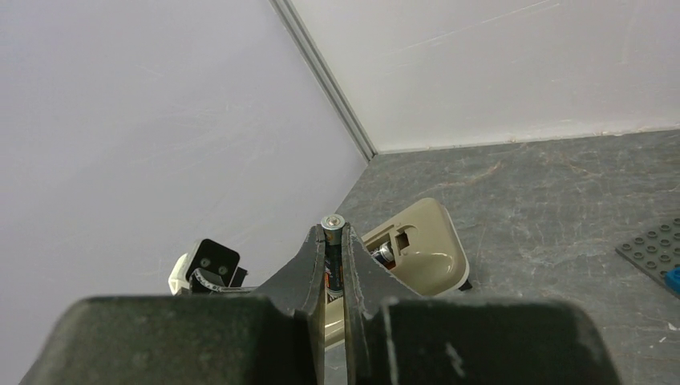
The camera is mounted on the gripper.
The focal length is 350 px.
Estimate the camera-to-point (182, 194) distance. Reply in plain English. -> Roughly 62.9 centimetres.
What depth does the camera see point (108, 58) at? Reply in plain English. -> About 54.6 centimetres from the camera.
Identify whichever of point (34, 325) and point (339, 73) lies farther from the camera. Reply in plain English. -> Point (339, 73), it's more distant.
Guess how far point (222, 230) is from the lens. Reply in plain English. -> Maybe 68.4 centimetres.
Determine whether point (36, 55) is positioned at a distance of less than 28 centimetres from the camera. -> no
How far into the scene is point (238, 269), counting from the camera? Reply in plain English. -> Around 33.0 centimetres.
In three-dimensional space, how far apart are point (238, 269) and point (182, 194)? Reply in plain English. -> Roughly 36.1 centimetres.
